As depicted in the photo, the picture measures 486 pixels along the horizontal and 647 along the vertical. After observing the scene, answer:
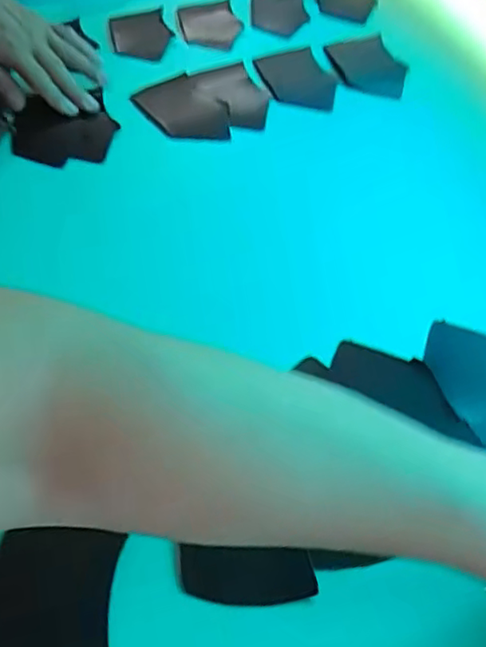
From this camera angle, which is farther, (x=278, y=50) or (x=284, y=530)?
(x=278, y=50)

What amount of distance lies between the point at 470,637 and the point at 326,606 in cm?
7.3

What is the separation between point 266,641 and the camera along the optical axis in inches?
12.73

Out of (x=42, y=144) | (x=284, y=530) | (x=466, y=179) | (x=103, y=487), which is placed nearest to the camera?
(x=103, y=487)

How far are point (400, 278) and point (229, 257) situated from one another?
0.22 metres

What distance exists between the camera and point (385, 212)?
2.442ft

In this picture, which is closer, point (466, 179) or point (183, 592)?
point (183, 592)

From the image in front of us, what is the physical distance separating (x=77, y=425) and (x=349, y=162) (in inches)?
22.75

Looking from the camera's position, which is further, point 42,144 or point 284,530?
point 42,144

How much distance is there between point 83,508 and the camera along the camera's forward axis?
0.20 m

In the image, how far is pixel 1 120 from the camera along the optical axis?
60.4cm

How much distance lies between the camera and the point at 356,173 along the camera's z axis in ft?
2.32

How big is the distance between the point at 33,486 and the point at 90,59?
1.972 feet

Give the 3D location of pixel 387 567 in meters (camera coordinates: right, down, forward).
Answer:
(0.080, 0.135, 0.344)

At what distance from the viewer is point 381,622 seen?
0.33 meters

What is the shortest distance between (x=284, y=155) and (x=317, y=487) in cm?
50.0

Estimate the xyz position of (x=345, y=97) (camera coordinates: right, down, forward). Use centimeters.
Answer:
(11.3, -24.8, 66.7)

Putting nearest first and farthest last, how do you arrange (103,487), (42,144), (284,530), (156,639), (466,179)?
(103,487)
(284,530)
(156,639)
(42,144)
(466,179)

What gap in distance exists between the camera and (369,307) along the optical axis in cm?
79.8

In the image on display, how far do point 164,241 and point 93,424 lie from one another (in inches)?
21.28

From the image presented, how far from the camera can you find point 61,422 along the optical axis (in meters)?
0.18

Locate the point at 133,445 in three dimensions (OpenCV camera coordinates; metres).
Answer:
(-0.035, 0.039, 0.193)

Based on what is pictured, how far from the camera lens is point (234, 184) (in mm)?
669
